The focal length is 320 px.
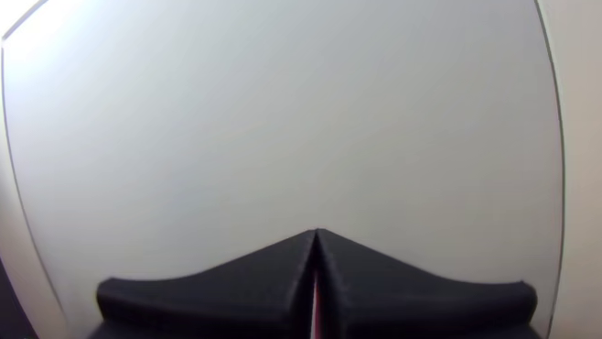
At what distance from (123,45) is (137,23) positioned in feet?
0.241

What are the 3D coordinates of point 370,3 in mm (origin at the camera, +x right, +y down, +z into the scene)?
(151, -366, 613)

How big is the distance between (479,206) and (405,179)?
205mm

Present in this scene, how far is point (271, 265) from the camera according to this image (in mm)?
65

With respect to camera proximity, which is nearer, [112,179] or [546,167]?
[546,167]

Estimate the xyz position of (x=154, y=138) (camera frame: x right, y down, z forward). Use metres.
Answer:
(-0.380, -0.075, 0.747)

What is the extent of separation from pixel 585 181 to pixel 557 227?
152mm

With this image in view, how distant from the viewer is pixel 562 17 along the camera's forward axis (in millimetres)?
528

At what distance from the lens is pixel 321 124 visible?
0.681 m

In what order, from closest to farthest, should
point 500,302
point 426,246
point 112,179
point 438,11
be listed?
point 500,302 < point 438,11 < point 426,246 < point 112,179

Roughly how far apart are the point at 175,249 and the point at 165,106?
38.3 cm

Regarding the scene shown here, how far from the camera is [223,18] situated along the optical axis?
2.183 feet

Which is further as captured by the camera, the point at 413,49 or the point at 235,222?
the point at 235,222

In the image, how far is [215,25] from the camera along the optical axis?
671 mm

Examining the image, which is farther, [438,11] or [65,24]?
[65,24]

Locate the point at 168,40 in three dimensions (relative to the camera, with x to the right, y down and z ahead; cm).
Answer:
(-33.7, -31.8, 69.4)

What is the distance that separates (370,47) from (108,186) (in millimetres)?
802

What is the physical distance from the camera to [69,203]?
0.845 m

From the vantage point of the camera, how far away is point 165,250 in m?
0.807

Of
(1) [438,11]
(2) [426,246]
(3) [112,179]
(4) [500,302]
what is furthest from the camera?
(3) [112,179]

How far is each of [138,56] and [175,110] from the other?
0.632 feet

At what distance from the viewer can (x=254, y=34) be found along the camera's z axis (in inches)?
26.10

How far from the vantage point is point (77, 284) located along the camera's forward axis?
3.009ft
